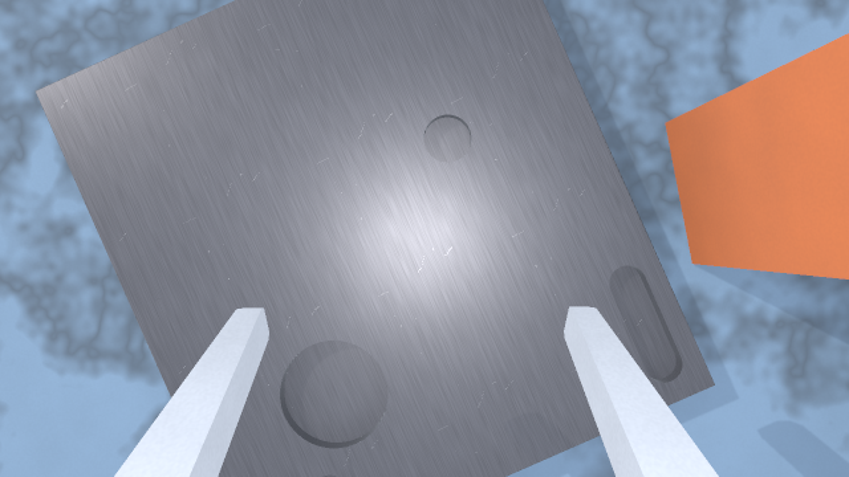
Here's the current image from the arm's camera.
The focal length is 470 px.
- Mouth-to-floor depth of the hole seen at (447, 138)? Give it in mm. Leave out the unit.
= 4
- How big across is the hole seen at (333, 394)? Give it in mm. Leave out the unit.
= 40
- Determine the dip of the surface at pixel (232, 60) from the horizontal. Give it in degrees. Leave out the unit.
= 0
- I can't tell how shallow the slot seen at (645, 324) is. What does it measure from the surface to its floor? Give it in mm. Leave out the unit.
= 5
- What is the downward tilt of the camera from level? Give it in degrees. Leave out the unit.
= 89
